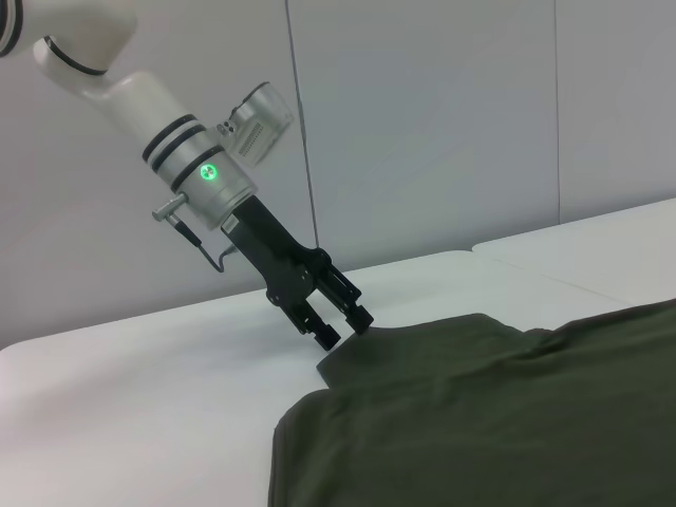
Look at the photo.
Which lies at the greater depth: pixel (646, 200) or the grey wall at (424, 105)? pixel (646, 200)
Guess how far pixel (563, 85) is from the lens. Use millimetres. roughly 940 millimetres
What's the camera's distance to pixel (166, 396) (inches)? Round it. roughly 22 inches
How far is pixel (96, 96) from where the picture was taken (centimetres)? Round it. roughly 54 centimetres
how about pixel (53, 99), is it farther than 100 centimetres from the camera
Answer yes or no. no
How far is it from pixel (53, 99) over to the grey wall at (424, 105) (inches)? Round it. roughly 18 inches
